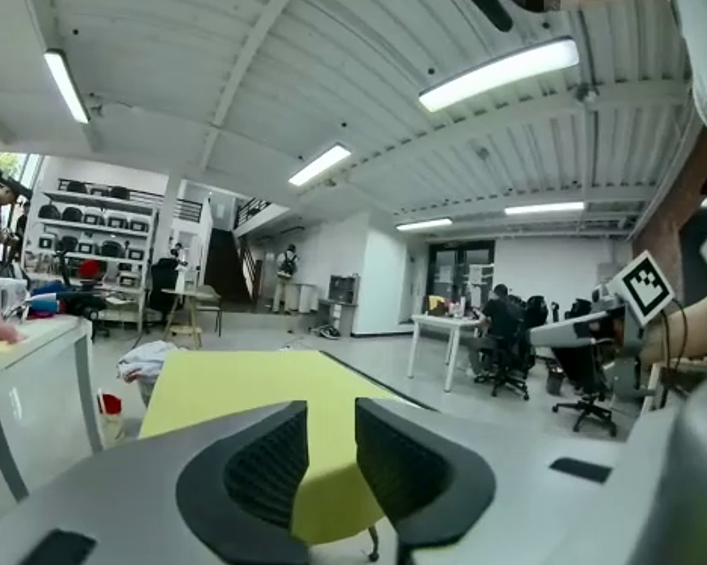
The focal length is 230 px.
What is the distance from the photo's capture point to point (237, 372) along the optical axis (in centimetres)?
56.9

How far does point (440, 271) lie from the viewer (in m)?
5.868

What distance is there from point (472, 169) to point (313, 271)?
417.4 centimetres

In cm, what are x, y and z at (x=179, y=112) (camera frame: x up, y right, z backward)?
(207.7, -200.6, -188.1)

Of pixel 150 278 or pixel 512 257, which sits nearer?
pixel 150 278

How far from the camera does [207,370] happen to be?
529mm

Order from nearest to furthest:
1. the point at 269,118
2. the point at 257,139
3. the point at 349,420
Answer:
the point at 349,420
the point at 269,118
the point at 257,139

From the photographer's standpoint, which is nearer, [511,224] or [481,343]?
[481,343]

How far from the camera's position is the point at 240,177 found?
369.1 centimetres

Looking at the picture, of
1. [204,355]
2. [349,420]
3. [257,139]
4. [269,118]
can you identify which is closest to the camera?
[349,420]

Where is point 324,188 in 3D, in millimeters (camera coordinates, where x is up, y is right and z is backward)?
(1674, -498, -3835)

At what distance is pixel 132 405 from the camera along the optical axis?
0.960 m

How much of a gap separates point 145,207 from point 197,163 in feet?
4.020

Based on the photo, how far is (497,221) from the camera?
414.7 centimetres

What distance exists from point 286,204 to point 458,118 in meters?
3.419

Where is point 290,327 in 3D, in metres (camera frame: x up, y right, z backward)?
(-0.933, -1.303, -4.557)

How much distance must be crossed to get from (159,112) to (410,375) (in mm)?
4214

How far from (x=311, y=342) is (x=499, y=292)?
2.908m

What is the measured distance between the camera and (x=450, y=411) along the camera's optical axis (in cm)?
178.4

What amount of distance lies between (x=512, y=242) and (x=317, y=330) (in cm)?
471.7

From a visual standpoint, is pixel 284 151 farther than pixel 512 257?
No

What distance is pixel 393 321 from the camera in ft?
17.632

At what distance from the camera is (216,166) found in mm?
3292
